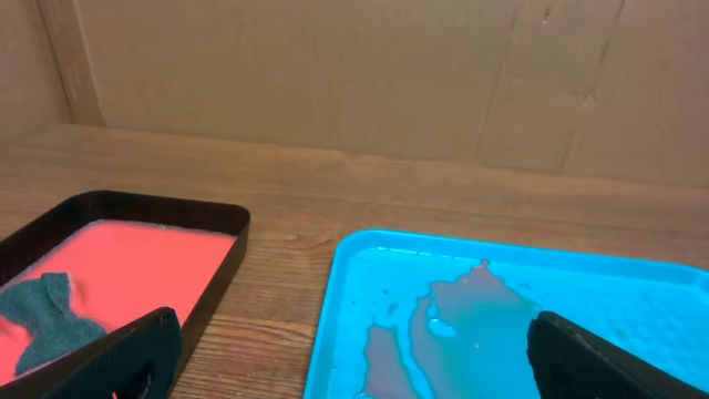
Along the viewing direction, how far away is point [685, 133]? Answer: 563 mm
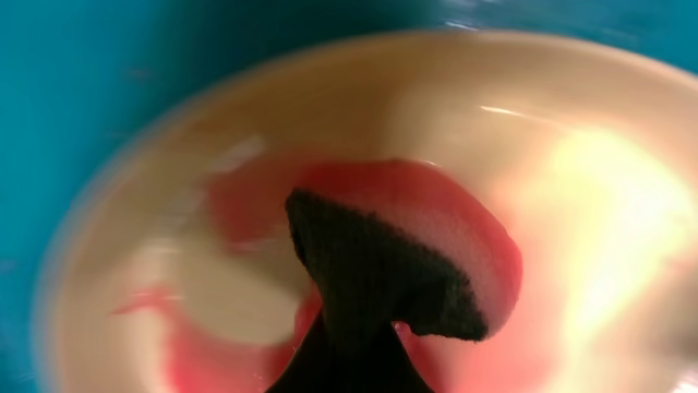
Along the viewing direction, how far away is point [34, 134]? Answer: 83 mm
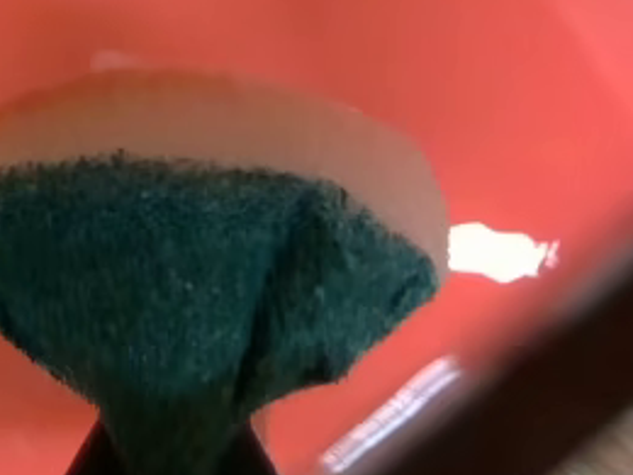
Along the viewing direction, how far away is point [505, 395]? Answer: 188 mm
